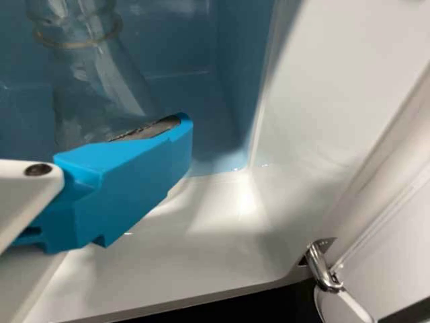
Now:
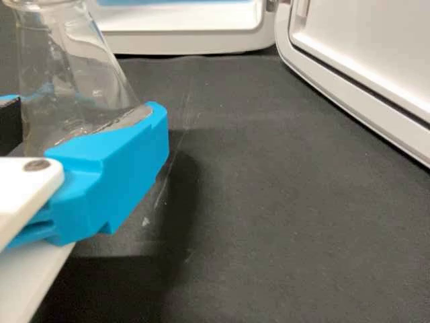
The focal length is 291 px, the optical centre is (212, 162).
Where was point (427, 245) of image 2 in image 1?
out of view
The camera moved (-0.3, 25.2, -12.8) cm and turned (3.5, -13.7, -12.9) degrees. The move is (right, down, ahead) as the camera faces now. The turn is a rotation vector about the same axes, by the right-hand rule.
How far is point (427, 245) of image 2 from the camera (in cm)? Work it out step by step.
Same point in image 1: out of view, so can't triangulate
Estimated depth ≈ 14.3 cm
